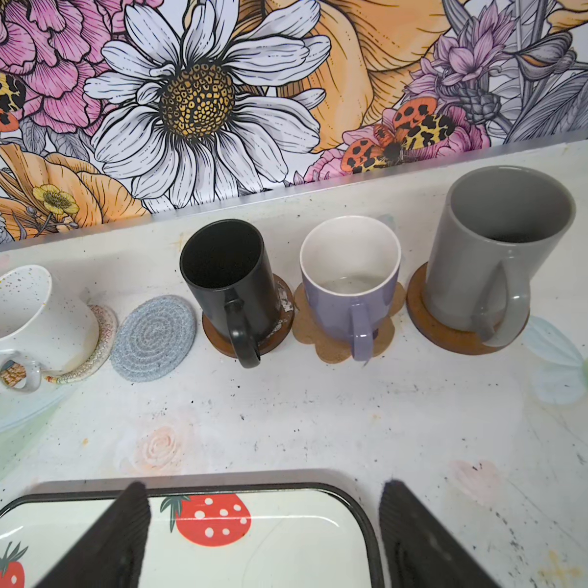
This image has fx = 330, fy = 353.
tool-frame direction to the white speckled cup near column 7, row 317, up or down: Down.
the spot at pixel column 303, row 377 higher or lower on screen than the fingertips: Higher.
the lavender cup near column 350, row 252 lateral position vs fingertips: 9.2 centimetres right.
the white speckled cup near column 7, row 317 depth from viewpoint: 37.2 centimetres.
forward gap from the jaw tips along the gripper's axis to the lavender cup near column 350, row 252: 26.4 centimetres.
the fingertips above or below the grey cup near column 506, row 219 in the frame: Below.
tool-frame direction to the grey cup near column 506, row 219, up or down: Up.
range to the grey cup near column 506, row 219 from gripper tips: 30.8 centimetres.
